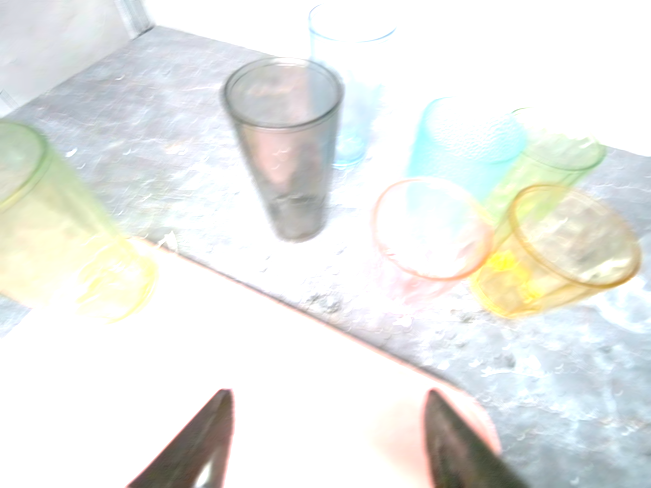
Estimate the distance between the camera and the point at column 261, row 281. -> 10.6 inches.
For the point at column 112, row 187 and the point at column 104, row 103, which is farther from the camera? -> The point at column 104, row 103.
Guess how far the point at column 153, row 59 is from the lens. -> 19.0 inches.
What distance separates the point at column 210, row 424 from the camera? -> 3.0 inches.
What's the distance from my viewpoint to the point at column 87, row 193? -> 7.2 inches.
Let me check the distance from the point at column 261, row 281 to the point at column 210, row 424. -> 7.7 inches.
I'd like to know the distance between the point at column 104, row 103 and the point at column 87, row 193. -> 13.2 inches.
